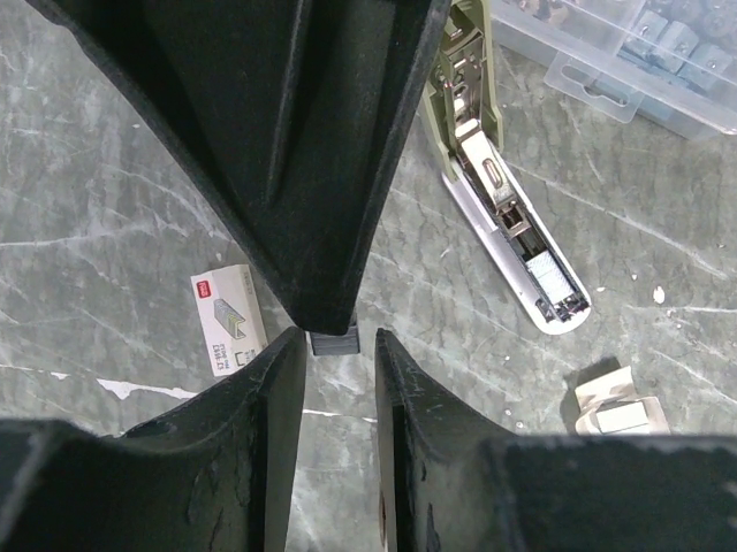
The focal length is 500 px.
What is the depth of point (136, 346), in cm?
28.2
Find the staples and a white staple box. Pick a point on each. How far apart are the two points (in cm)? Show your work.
Staples: pixel (335, 342), depth: about 13.1 cm
White staple box: pixel (227, 316), depth: about 25.3 cm
Difference across the image: about 6.1 cm
Depth difference = 25.3 - 13.1 = 12.2 cm
Total distance = sqrt(difference across the image^2 + depth difference^2) = sqrt(6.1^2 + 12.2^2) = 13.6 cm
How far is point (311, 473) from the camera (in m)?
0.27
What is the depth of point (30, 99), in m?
0.28
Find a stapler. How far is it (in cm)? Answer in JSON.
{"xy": [508, 219], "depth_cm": 23.1}
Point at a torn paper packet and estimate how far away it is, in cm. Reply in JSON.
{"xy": [615, 404], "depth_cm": 25.2}
